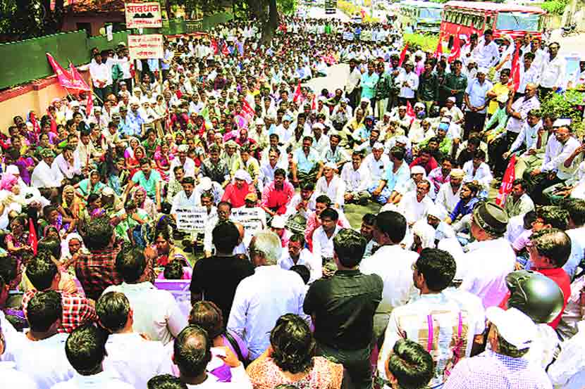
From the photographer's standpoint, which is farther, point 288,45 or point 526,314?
point 288,45

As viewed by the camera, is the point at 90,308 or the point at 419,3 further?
the point at 419,3

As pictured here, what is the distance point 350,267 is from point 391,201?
432 centimetres

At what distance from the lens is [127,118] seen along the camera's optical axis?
420 inches

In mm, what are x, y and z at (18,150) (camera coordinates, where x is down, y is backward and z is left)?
(-685, -7953, 4225)

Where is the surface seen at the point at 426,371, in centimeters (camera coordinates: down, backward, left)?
(79, -232, -60)

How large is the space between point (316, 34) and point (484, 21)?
1572cm

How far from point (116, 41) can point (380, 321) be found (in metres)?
16.4

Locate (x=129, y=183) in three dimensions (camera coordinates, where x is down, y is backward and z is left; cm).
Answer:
(-16, -738, 234)

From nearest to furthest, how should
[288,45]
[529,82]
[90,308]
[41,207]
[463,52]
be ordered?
1. [90,308]
2. [41,207]
3. [529,82]
4. [463,52]
5. [288,45]

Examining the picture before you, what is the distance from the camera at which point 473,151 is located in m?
7.40

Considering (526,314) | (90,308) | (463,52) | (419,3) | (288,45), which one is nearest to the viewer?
(526,314)

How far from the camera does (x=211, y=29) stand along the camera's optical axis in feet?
102

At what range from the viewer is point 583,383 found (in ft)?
8.71

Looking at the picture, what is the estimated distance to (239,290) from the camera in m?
3.17

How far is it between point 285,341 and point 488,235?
5.98 feet

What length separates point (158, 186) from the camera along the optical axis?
24.3 ft

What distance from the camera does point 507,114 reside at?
9477mm

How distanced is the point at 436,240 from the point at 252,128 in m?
5.71

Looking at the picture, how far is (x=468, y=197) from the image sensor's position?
6.12 m

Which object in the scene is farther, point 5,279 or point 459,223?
point 459,223

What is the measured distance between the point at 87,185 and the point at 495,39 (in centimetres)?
1275

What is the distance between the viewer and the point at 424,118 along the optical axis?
34.4ft
